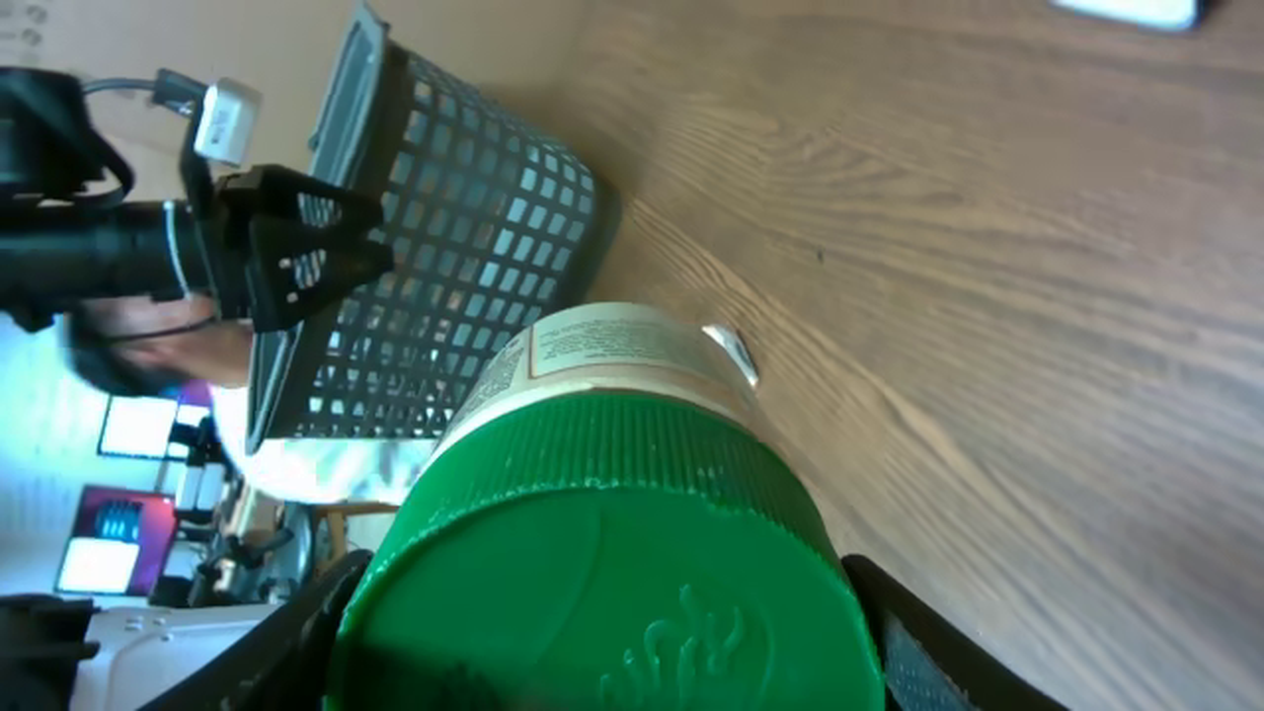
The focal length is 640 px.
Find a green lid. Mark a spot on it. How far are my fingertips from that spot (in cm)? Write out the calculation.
Where the fingertips would meet: pixel (625, 588), depth ≈ 9.5 cm
Green lid: pixel (607, 573), depth ≈ 6.6 cm
Ahead = object depth - fingertip depth = 6.6 - 9.5 = -2.9 cm
Right of the fingertips ≈ -0.2 cm
Down from the fingertips ≈ -1.2 cm
Total distance = √(ahead² + right² + down²) = √((-2.9)² + (-0.2)² + (-1.2)²) = 3.1 cm
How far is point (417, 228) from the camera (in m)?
0.577
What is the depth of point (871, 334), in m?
0.409
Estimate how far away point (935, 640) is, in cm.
6.6
